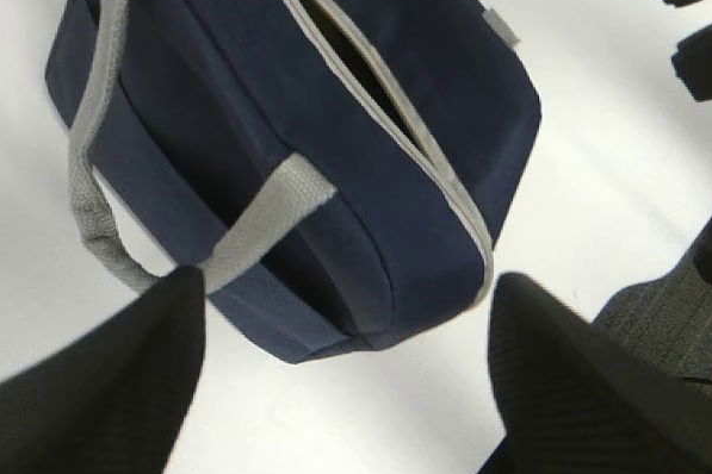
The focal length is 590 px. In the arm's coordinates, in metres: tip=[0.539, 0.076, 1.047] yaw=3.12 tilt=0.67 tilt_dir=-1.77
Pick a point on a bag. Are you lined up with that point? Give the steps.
Bag: at (385, 168)
Going straight down, the gripper lands at: (288, 347)
Error right in the image: about 0.021 m
Error up in the image: about 0.058 m
Image right, in the arm's axes = (cos(yaw), sin(yaw)) = (cos(3.12), sin(3.12)) = (-1.000, 0.022)
Image up, in the arm's axes = (-sin(yaw), cos(yaw)) = (-0.022, -1.000)
Move = error right * image right + error up * image up = 0.021 * (-1.000, 0.022) + 0.058 * (-0.022, -1.000) = (-0.022, -0.058) m
Target = tip + move = (0.539, 0.076) + (-0.022, -0.058) = (0.517, 0.018) m
Distance to move = sqrt((-0.022)^2 + (-0.058)^2) = 0.062 m
Lined up (within 0.02 m)? 0.062 >= 0.02, so no
